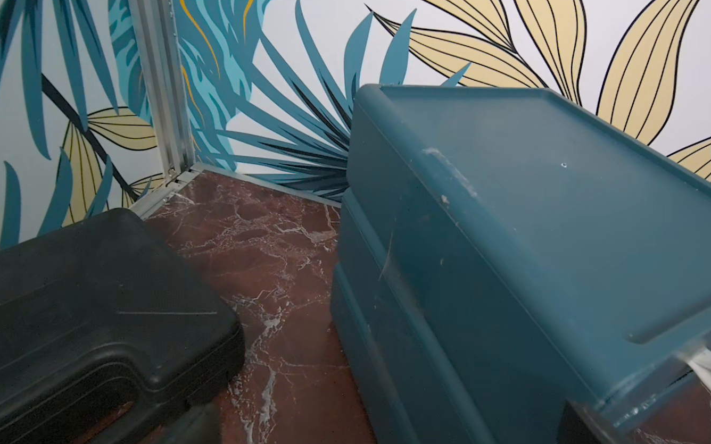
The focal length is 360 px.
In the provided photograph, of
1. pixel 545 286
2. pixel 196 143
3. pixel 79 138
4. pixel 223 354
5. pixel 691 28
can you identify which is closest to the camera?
pixel 545 286

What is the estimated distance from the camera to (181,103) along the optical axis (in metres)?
0.53

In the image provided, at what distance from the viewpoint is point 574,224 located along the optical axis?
155 mm

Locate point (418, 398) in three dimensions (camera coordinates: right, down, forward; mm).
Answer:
(38, 96, 207)

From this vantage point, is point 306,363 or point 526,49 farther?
point 526,49

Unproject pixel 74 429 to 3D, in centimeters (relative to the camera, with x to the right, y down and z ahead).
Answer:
(-18.8, 13.2, 26.3)

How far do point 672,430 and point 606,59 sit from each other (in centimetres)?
35.9

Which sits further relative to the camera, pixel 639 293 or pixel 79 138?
pixel 79 138

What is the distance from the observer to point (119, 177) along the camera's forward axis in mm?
505

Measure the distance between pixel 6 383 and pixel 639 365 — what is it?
0.33 meters

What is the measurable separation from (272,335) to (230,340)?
7.6 centimetres

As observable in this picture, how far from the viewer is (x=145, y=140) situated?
1.732 feet

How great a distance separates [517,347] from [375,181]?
127 millimetres

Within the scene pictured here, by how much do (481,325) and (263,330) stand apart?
10.16 inches

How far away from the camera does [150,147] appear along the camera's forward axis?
21.35 inches

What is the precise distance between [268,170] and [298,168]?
0.05 m

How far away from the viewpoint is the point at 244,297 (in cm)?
38.1

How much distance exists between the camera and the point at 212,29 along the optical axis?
463 millimetres

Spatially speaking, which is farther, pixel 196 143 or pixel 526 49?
pixel 196 143

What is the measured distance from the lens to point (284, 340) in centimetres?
34.9

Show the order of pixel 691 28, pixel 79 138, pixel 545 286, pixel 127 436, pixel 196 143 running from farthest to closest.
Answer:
pixel 196 143 → pixel 79 138 → pixel 691 28 → pixel 127 436 → pixel 545 286

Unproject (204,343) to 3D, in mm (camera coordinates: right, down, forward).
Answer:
(-106, 81, 270)

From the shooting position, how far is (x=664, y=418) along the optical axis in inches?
12.93
